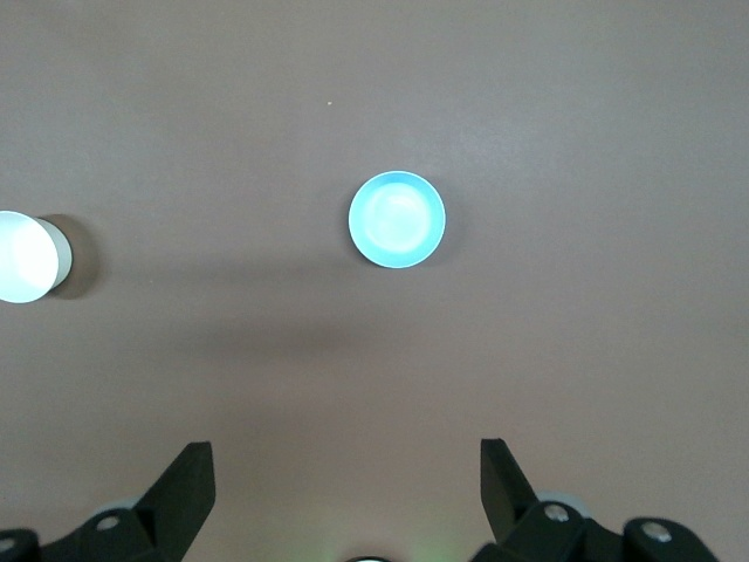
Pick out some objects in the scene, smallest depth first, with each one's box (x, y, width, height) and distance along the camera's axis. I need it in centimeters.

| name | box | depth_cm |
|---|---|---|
| white cup | [0, 211, 73, 92] | 58.3 |
| light blue bowl | [349, 171, 97, 97] | 59.7 |

